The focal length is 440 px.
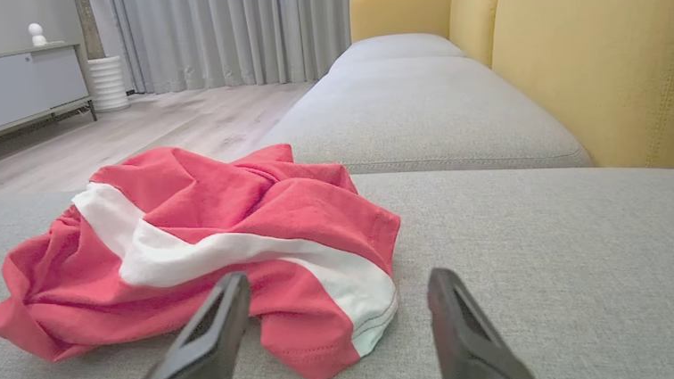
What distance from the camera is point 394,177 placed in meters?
0.48

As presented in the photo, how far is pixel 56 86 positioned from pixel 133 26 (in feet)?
4.53

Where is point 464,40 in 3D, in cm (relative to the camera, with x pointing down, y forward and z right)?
(-64.8, 203.7, 56.2)

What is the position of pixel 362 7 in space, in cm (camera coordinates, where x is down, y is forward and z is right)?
(-108.9, 282.2, 15.3)

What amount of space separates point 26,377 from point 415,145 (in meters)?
0.57

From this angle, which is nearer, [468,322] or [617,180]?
[468,322]

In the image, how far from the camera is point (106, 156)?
7.110 feet

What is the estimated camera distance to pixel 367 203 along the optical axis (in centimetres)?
28.1

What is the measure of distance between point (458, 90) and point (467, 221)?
2.146 ft

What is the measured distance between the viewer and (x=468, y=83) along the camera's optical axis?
103.2cm

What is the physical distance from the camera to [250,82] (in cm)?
388.3

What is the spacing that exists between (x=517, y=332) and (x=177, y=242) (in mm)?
191

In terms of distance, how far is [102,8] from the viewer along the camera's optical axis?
365.1 cm

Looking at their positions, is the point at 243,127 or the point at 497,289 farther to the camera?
the point at 243,127

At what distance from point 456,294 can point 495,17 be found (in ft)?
5.64

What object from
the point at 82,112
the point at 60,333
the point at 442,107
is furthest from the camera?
the point at 82,112

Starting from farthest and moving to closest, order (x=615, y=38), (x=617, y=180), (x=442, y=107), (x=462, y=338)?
(x=442, y=107), (x=615, y=38), (x=617, y=180), (x=462, y=338)

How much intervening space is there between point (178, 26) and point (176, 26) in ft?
0.05

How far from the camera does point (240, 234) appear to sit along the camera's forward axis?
224 millimetres

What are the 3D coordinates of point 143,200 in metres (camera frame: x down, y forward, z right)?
(0.007, 0.288, -0.127)

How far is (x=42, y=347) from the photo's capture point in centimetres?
21.7

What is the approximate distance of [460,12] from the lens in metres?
2.24
